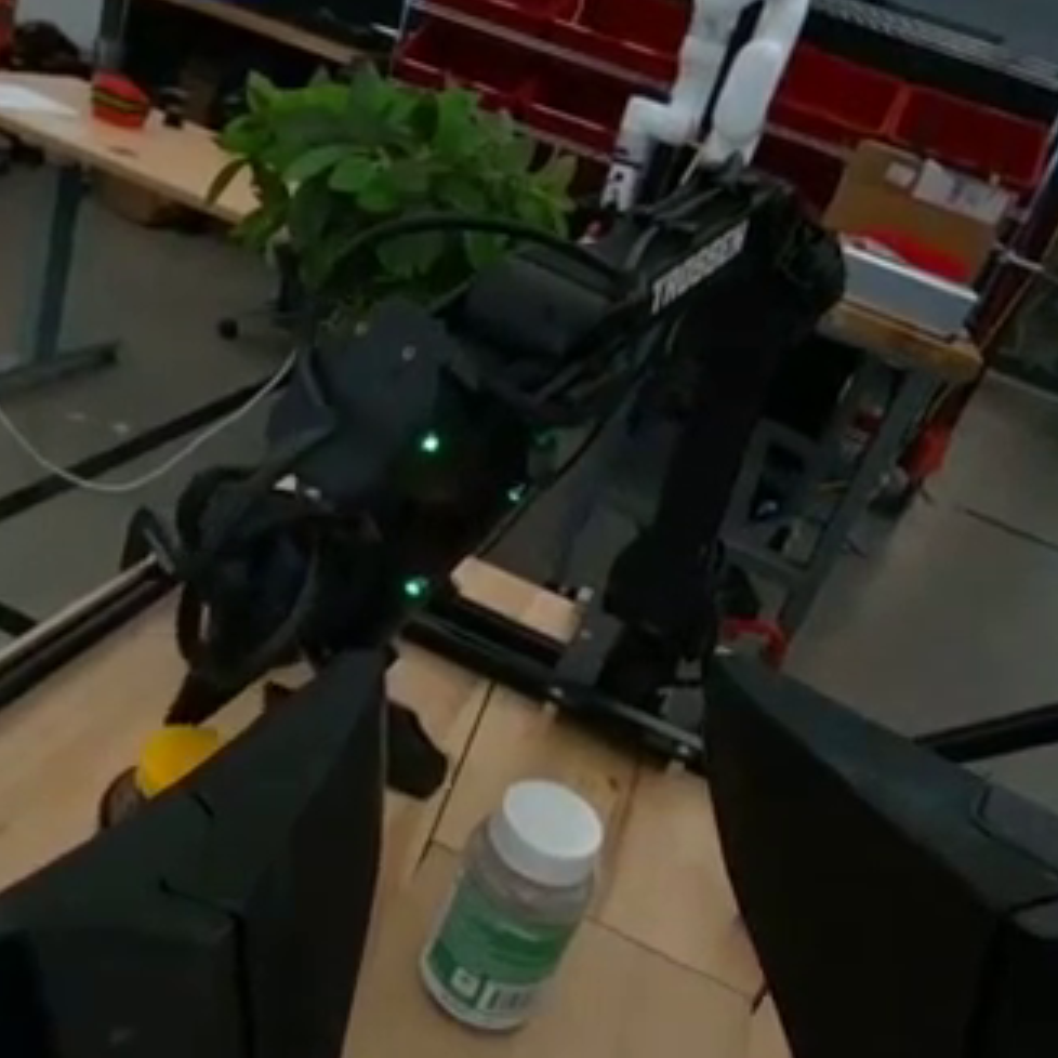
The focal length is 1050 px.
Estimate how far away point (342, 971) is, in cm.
8.5
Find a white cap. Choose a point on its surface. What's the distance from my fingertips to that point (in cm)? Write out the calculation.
Where the fingertips would meet: pixel (556, 709), depth ≈ 11.0 cm
White cap: pixel (550, 825), depth ≈ 47.3 cm
Forward = object depth - fingertip depth = 47.3 - 11.0 = 36.3 cm
Right of the fingertips ≈ 3.1 cm
Down from the fingertips ≈ 11.6 cm
Distance = sqrt(forward^2 + right^2 + down^2) = sqrt(36.3^2 + 3.1^2 + 11.6^2) = 38.2 cm
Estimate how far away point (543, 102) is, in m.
3.542
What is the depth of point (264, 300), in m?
4.011
